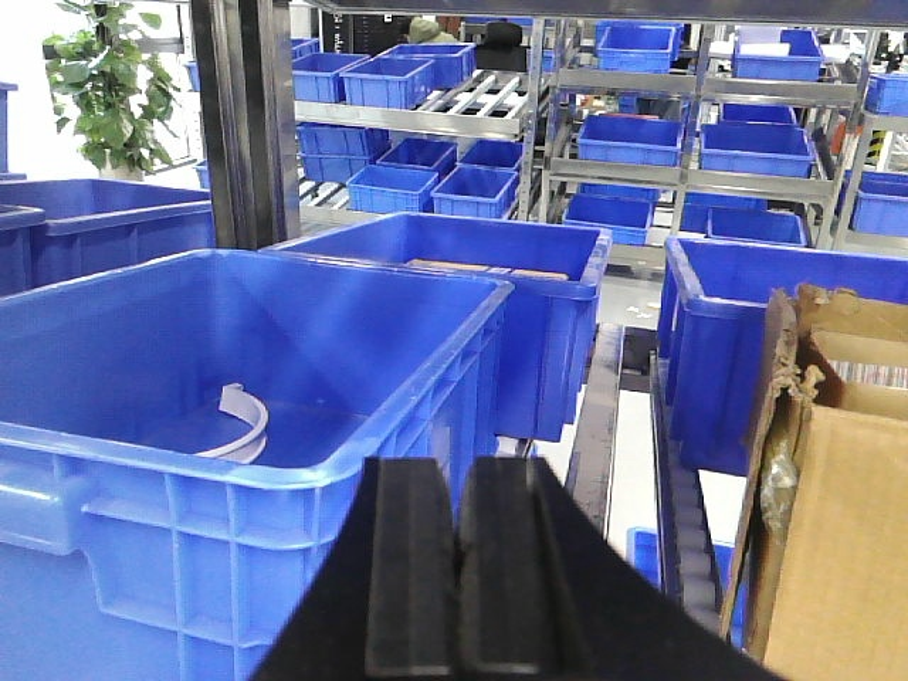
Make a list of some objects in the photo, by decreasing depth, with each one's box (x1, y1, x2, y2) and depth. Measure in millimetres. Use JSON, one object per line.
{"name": "large blue plastic bin", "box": [274, 214, 610, 441], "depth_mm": 1025}
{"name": "large blue plastic bin", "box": [658, 238, 908, 475], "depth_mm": 955}
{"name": "large blue plastic bin", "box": [0, 179, 214, 285], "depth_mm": 799}
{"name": "large blue plastic bin", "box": [0, 206, 45, 297], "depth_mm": 700}
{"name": "cardboard box", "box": [721, 287, 908, 681], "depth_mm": 332}
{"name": "large blue plastic bin", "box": [0, 251, 511, 681], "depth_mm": 291}

